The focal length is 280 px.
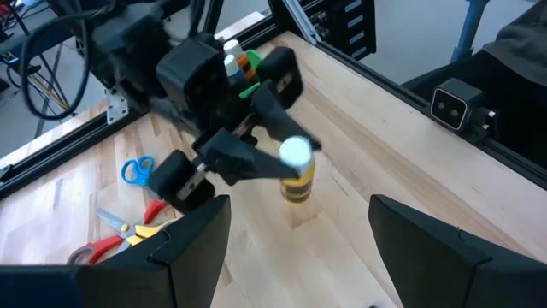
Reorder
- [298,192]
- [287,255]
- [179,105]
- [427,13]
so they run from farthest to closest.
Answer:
1. [427,13]
2. [287,255]
3. [298,192]
4. [179,105]

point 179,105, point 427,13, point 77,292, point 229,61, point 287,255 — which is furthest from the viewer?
point 427,13

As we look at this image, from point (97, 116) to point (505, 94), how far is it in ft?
2.812

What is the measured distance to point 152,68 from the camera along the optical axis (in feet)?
0.864

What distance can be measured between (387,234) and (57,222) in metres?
0.565

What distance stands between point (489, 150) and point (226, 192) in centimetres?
32.9

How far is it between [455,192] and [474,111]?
3.63 inches

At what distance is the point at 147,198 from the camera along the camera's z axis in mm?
438

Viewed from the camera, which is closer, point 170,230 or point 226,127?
point 170,230

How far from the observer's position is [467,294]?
2.36 inches

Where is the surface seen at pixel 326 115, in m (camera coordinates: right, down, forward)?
(0.077, -0.062, 0.425)

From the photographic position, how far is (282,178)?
227mm

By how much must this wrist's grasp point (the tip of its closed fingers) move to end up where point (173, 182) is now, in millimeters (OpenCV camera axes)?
(-92, 2, 113)

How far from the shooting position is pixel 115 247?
0.394 meters

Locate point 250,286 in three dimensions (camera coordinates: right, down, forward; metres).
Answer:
(-0.028, 0.142, 0.303)

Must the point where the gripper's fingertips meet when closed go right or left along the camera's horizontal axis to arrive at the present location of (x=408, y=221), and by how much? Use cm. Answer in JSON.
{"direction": "right", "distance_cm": 2.9}

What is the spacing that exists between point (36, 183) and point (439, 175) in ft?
2.386

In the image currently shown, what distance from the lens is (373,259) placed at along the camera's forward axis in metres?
0.280

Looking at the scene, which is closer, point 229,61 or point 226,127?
point 226,127

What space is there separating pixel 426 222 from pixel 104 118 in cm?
69.4

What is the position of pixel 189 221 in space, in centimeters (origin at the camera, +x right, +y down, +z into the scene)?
(-2.5, 1.9, 8.0)

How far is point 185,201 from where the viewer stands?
0.239 metres

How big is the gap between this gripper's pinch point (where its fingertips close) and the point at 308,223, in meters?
0.227

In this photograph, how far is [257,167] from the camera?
8.98 inches

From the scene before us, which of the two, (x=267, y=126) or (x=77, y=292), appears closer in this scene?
(x=77, y=292)

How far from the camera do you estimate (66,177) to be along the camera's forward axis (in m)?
0.546

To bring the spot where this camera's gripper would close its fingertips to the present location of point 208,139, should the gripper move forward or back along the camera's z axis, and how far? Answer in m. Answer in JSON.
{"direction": "forward", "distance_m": 0.139}
